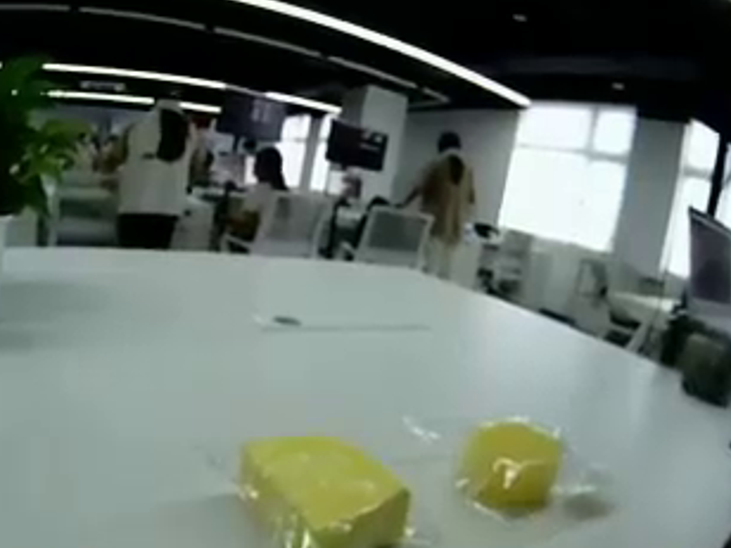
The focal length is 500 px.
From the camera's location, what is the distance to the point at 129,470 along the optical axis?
11.45 inches

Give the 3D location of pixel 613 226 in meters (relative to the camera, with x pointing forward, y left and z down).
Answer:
(4.803, -2.576, -0.552)

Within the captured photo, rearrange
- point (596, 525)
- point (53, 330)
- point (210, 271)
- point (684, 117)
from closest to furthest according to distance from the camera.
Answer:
point (596, 525), point (53, 330), point (210, 271), point (684, 117)

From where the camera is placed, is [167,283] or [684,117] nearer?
[167,283]

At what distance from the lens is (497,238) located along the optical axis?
4.985m

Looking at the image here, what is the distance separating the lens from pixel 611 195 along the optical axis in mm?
4855

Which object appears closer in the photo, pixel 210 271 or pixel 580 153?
pixel 210 271

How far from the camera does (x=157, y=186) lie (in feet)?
8.558

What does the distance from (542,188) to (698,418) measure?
526.3 centimetres

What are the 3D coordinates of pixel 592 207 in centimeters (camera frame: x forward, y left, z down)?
(500.4, -241.9, -76.3)

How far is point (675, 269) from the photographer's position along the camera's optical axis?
4.250 m

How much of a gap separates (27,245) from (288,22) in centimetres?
357.9

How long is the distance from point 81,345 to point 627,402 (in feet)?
2.297

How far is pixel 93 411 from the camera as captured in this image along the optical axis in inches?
14.03

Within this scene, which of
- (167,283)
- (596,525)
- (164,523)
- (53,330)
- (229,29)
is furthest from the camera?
(229,29)

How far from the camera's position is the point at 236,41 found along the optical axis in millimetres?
5409

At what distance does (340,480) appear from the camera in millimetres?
265

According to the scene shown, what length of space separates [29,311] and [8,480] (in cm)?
38.5

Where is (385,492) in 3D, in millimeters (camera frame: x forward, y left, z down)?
(260, -11, 120)

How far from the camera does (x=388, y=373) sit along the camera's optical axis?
22.81 inches

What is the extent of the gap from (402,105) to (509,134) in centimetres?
153.1

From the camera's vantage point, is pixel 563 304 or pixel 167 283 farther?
pixel 563 304

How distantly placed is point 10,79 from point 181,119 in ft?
7.618
